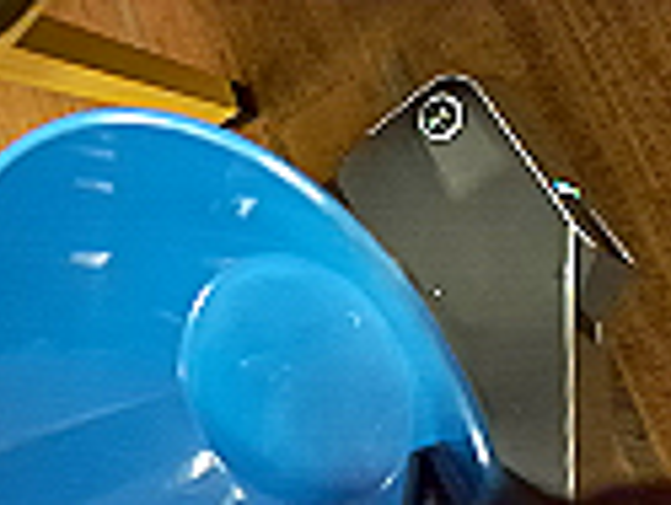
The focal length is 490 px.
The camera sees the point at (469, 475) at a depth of ten centimetres.
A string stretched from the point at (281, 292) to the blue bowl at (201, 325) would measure four centimetres.
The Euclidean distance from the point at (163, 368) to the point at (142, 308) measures three centimetres.
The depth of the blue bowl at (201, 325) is twenty centimetres.
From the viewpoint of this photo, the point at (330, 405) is seventeen centimetres away.
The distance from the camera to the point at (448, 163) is fifty-seven centimetres.
